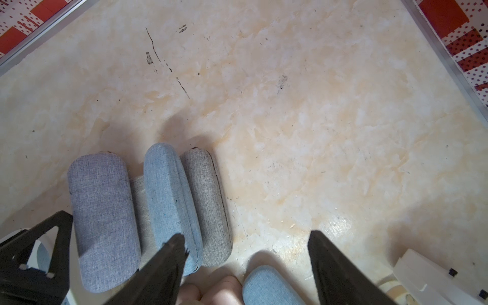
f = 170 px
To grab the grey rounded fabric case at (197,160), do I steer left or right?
left
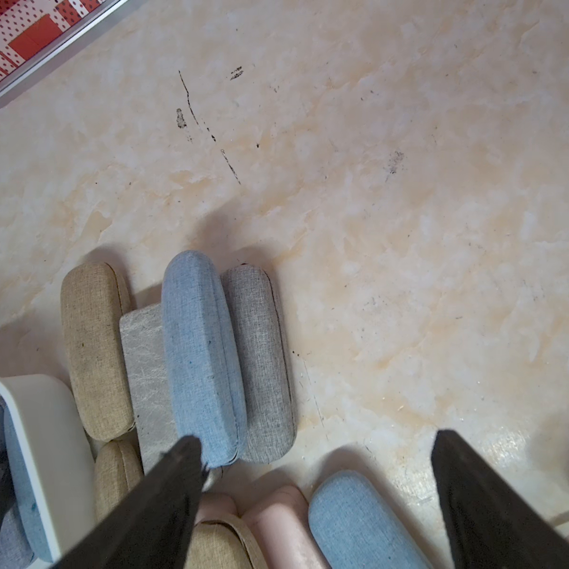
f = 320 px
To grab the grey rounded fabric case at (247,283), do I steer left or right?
left
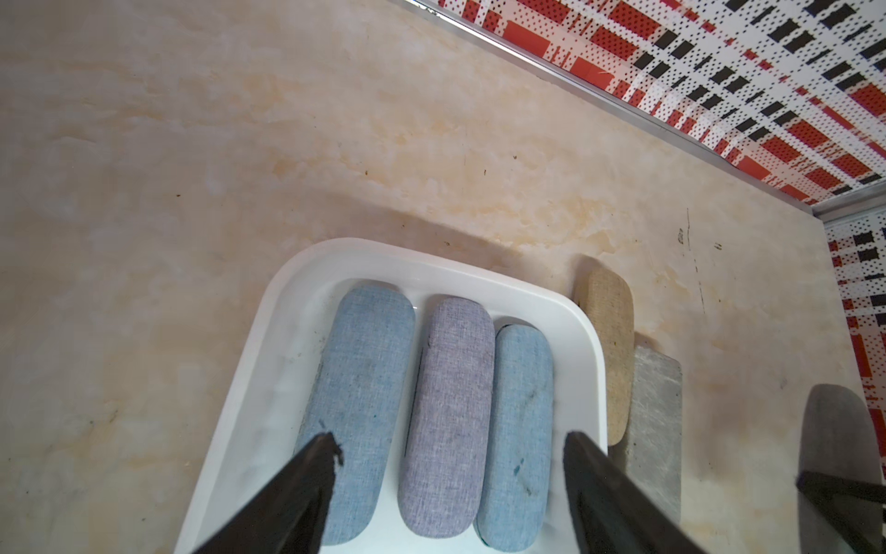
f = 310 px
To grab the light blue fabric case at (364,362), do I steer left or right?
left
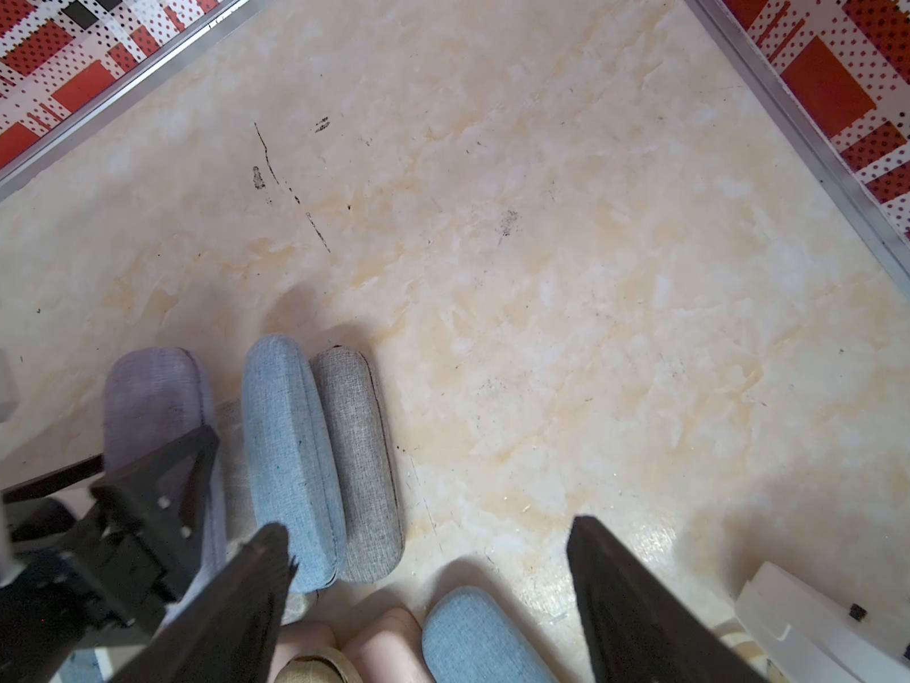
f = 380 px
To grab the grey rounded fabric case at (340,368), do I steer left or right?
left
